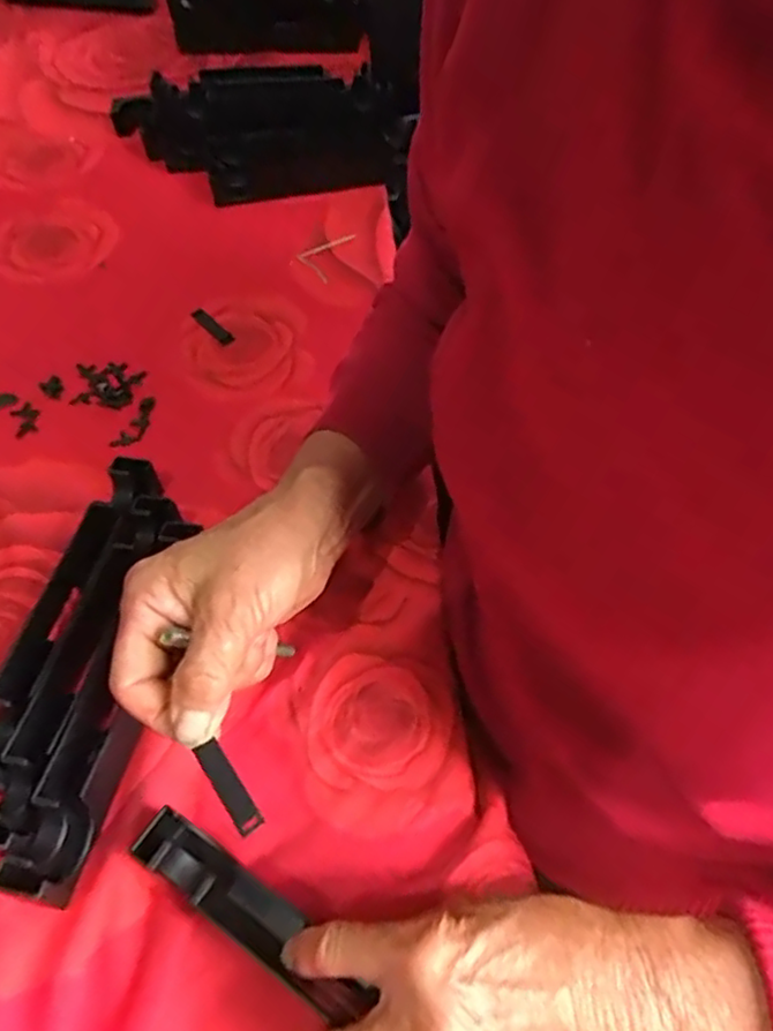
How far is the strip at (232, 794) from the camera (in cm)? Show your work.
Endpoints: (203, 743), (254, 830)
Actual span ≈ 3.9 cm
Apparent span = √((254 − 203)² + (830 − 743)²) = 101 px
Focal length ≈ 730 px
Distance = focal length × actual span ÷ apparent span = 730 × 3.9 ÷ 101 = 28.2 cm
